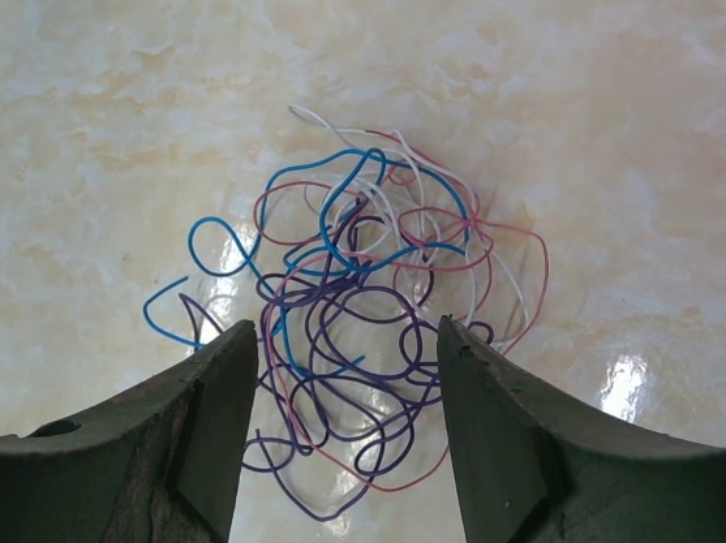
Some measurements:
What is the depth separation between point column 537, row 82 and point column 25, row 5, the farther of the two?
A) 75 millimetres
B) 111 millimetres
A
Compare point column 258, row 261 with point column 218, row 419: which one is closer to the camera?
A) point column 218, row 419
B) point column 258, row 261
A
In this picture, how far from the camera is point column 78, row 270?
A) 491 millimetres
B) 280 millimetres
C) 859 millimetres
B
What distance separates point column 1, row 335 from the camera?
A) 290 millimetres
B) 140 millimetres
A
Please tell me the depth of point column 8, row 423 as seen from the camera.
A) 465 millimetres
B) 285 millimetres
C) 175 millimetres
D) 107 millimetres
B
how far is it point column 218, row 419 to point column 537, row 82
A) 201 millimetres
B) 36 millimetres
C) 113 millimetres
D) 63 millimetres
A
